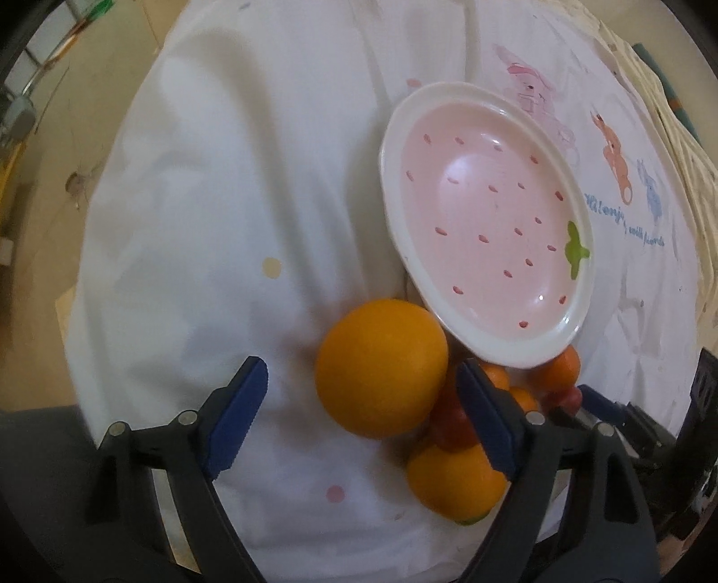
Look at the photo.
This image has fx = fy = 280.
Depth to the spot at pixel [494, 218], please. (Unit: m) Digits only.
0.175
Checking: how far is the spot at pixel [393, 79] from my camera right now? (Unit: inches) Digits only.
5.9
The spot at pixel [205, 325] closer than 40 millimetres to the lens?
No.
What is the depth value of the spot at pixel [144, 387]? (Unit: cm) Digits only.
9.3
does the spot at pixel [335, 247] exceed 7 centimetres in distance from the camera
Yes.
